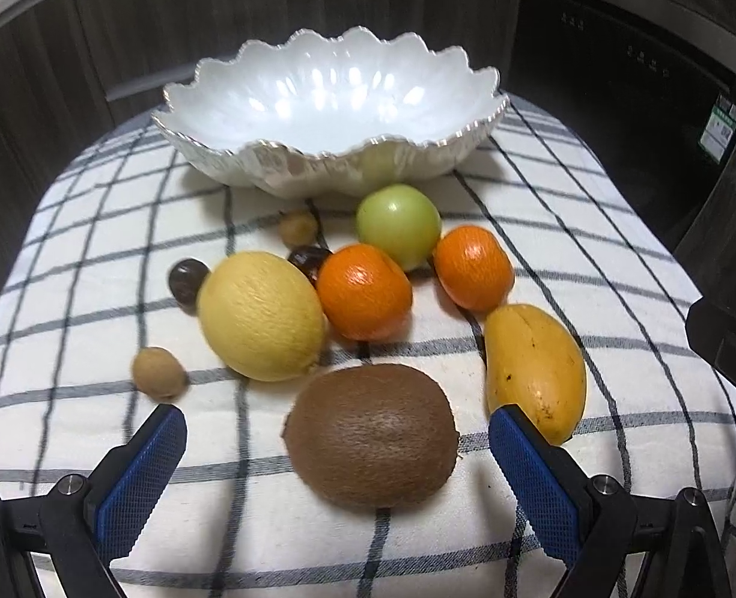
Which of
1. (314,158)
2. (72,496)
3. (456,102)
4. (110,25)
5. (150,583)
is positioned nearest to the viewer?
(72,496)

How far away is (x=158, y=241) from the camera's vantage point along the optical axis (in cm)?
22.8

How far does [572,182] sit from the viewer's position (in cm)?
28.7

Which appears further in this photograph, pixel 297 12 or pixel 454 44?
pixel 454 44

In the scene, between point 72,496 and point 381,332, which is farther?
point 381,332

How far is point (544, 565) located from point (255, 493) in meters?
0.13

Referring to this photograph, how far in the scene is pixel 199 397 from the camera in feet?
0.53

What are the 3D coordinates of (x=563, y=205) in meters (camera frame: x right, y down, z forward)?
(0.161, -0.076, 0.265)

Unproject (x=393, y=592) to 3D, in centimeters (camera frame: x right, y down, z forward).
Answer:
(1.3, 11.6, 11.3)

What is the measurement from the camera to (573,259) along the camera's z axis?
227 mm

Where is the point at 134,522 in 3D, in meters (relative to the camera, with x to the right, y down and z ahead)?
(-0.054, 0.054, 0.063)

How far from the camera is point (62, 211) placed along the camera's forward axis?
0.831ft

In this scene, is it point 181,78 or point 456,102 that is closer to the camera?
point 456,102

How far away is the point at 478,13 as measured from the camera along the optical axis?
639 mm

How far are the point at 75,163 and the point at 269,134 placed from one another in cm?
25.0

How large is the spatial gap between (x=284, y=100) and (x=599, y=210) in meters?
0.32

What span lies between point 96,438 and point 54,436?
0.03 meters

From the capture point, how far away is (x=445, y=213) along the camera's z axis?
0.825 feet

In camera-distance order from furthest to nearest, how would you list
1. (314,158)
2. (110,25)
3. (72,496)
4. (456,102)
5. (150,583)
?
(110,25) > (456,102) > (314,158) > (150,583) > (72,496)

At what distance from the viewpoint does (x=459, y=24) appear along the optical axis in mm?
664

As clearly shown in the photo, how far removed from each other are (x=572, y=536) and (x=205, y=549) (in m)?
0.14

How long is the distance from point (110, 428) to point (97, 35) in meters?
0.88

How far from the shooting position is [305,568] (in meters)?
0.12
